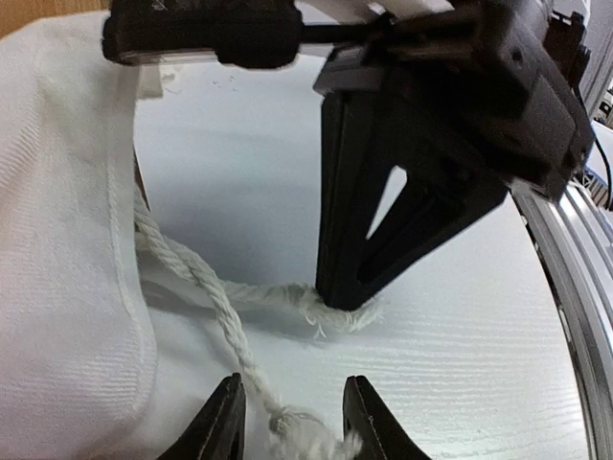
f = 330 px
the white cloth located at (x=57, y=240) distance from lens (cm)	8
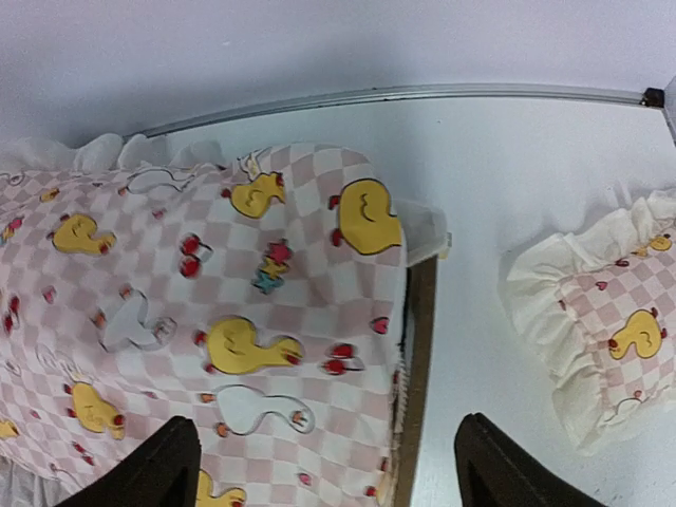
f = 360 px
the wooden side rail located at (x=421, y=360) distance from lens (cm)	19
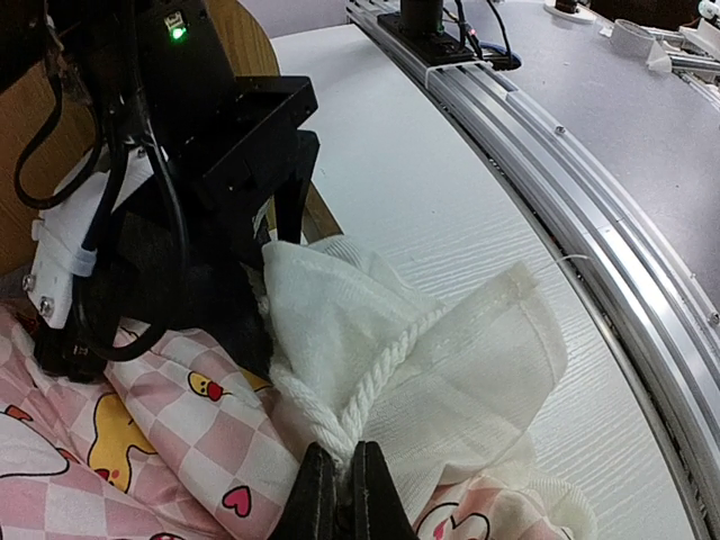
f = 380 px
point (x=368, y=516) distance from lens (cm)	6
